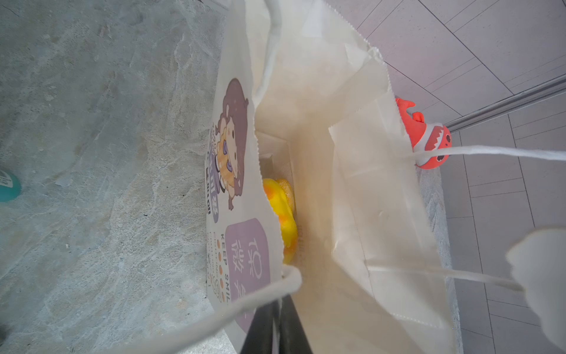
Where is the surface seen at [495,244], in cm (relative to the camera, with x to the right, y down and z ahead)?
(70.4, 17.8, 63.1)

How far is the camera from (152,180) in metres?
0.301

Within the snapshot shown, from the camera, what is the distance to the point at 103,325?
0.248 meters

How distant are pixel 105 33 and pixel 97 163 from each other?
19.7cm

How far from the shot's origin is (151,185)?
30.0 cm

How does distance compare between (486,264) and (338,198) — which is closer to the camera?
(338,198)

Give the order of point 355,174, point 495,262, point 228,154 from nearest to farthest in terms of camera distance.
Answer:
point 228,154 < point 355,174 < point 495,262

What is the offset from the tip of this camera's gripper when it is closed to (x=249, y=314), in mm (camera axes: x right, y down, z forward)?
(-14, 17, 17)

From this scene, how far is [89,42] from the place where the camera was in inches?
11.69

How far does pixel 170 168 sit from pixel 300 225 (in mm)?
222

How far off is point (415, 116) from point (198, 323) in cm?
80.7

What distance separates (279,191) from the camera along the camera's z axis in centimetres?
27.9

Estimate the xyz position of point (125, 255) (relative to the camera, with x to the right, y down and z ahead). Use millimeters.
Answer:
(-206, 91, 270)

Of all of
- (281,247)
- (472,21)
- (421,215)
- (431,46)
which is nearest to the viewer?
(281,247)

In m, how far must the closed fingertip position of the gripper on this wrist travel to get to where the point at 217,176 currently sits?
0.102

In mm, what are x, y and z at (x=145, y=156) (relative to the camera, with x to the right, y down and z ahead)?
(-199, -39, 303)

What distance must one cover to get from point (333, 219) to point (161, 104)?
318 millimetres

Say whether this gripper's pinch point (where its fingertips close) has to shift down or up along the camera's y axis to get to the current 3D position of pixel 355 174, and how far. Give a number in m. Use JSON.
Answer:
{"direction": "up", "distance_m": 0.061}

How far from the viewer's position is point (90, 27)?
0.987 ft

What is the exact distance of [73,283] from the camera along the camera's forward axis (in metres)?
0.243

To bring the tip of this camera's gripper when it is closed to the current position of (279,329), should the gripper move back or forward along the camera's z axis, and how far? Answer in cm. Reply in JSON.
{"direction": "back", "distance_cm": 2.1}

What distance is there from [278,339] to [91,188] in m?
0.322

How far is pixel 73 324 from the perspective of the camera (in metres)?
0.237

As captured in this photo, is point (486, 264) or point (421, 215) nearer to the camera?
point (421, 215)

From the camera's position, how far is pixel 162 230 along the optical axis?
11.63 inches

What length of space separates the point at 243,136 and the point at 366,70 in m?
0.150

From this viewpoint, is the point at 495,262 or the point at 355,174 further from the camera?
the point at 495,262
